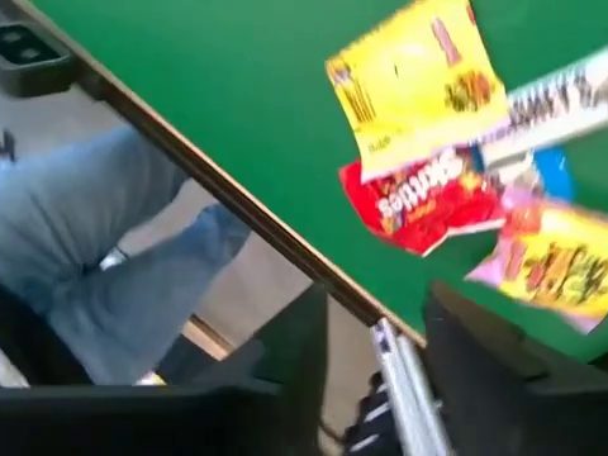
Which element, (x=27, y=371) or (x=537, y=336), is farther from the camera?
(x=27, y=371)

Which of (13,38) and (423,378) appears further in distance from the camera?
(13,38)

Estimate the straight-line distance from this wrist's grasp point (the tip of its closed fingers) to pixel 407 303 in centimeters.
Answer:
17.8

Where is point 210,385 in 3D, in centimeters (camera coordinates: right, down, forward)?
(-1.2, 2.1, 5.6)

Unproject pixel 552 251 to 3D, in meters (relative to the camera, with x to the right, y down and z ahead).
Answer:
(0.125, 0.012, 0.196)

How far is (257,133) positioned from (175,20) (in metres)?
0.08

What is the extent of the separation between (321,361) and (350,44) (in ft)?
0.60

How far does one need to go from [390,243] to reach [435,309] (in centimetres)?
17.2

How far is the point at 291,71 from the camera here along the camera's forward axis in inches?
9.41

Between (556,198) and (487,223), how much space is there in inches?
1.41

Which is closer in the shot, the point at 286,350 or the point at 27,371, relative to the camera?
the point at 286,350

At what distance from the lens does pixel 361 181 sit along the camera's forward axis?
0.24m

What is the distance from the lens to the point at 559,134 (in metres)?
0.18

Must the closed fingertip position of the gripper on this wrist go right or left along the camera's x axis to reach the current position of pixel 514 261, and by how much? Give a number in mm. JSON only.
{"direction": "right", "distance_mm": 91}

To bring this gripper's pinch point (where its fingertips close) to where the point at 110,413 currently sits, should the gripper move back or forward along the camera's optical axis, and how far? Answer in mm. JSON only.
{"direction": "back", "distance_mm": 72}

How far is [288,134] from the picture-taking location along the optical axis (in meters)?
0.26

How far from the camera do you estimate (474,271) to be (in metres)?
0.23

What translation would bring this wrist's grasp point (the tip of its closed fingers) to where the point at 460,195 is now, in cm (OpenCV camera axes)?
(6.4, -3.6, 10.6)

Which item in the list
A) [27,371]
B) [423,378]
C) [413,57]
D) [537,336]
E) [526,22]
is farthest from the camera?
[27,371]

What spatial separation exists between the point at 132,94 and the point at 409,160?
210 millimetres

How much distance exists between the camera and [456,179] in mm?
210

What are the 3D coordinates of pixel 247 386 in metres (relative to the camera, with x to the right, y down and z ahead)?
(-0.007, 0.021, 0.056)

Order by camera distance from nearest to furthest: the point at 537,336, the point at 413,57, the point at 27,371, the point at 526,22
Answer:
the point at 526,22
the point at 413,57
the point at 537,336
the point at 27,371

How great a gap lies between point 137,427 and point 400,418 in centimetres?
26.1

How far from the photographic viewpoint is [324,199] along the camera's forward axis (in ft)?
0.88

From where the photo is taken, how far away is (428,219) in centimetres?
23.2

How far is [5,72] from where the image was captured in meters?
0.29
